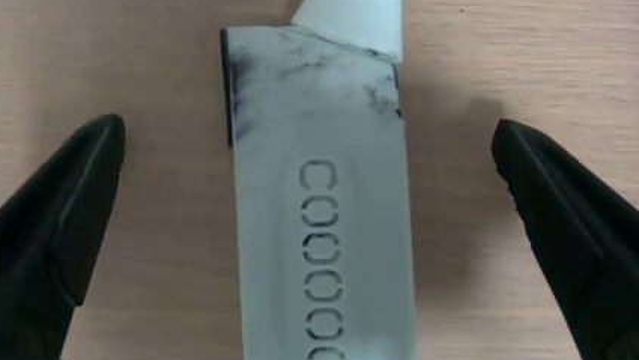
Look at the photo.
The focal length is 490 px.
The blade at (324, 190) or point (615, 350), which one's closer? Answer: Point (615, 350).
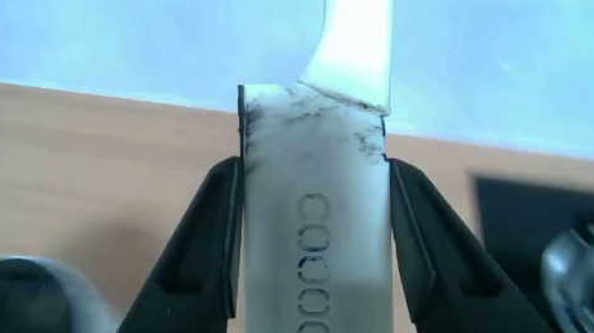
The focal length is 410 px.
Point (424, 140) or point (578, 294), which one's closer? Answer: Point (578, 294).
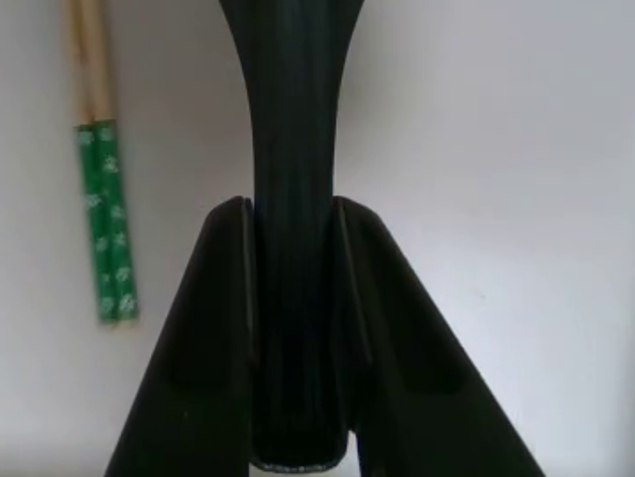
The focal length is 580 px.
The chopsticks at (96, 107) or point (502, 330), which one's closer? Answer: The chopsticks at (96, 107).
